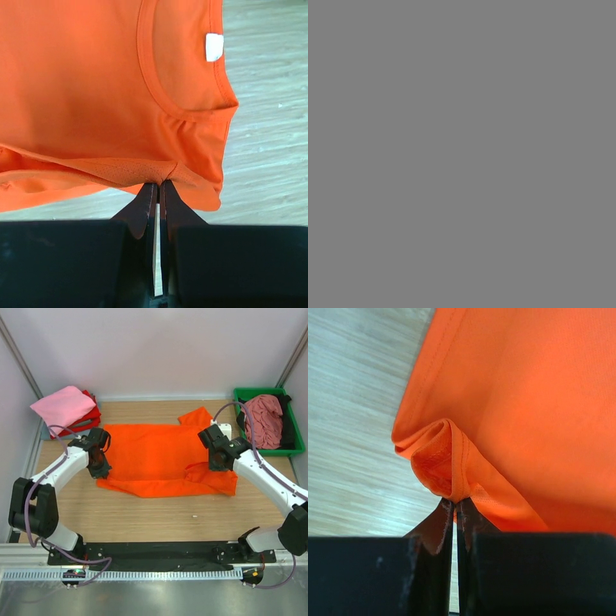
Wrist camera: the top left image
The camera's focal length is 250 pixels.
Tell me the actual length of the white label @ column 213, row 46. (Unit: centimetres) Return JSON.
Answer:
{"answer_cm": 2.7}
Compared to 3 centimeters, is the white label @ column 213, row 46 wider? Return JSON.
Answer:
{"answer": false}
